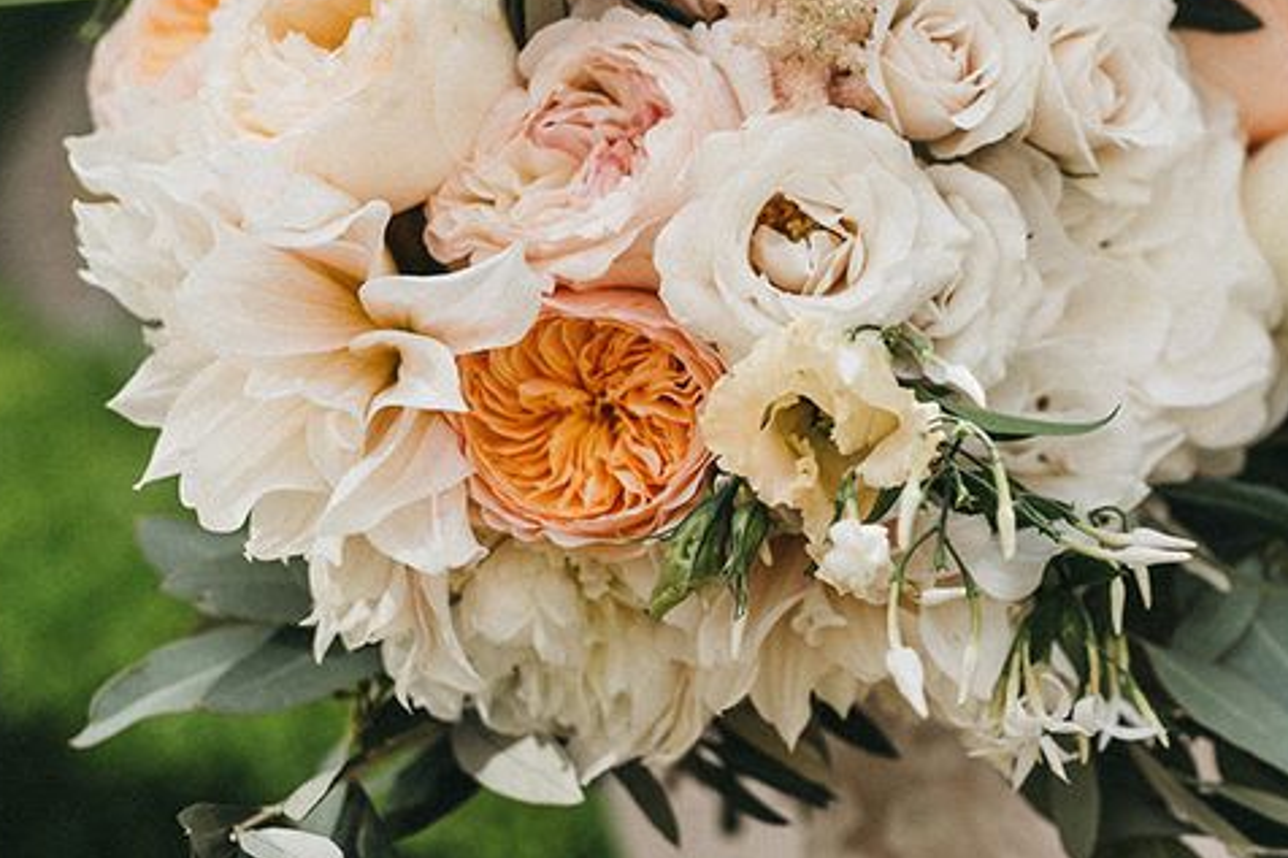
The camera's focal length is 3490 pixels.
Question: Next: overall length of the blush pink rose at [588, 150]. (in cm) Leave out the unit.
Answer: 9

Question: Tell me how far into the scene the blush pink rose at [588, 150] sits, measured from the camera. (in cm) Leave out the unit.
Answer: 87

Question: Give me the depth of the bridal bouquet at [818, 258]. (in cm) Leave out the unit.
Answer: 86

